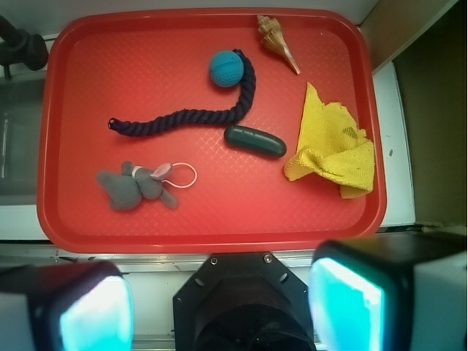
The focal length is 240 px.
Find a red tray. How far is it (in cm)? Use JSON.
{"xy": [219, 219], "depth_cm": 28.4}
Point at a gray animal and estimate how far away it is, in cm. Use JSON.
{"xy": [134, 186], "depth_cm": 25.0}
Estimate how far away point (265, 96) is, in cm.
29.8
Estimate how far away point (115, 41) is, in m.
0.299
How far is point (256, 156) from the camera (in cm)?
29.1
